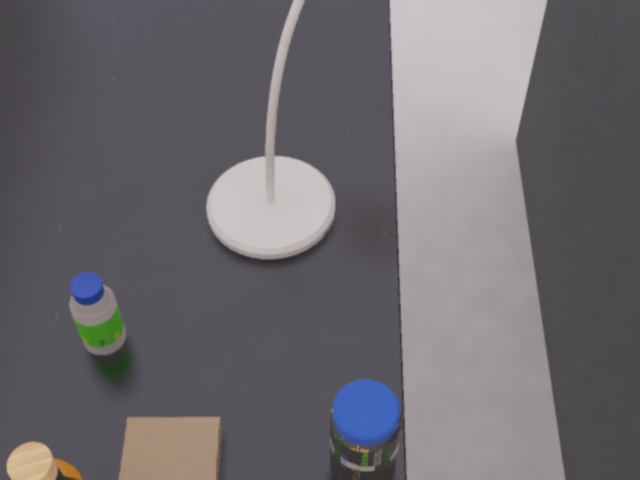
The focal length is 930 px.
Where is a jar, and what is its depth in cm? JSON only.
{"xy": [364, 432], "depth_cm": 76.5}
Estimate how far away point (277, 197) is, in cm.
105.1
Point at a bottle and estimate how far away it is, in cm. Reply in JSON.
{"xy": [96, 314], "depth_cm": 89.5}
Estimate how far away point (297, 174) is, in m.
1.07
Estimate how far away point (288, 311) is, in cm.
97.8
